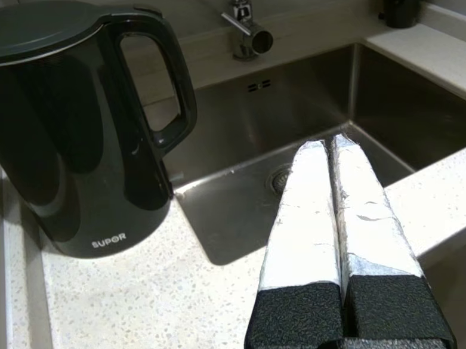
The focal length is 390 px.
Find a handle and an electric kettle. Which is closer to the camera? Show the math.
Handle: pixel (137, 20), depth ≈ 34.5 cm
Electric kettle: pixel (28, 62), depth ≈ 28.4 cm
Comparison: 28.4 < 34.5
Answer: electric kettle
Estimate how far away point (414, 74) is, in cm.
75.1
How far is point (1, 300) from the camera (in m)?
0.33
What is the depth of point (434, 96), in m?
0.73
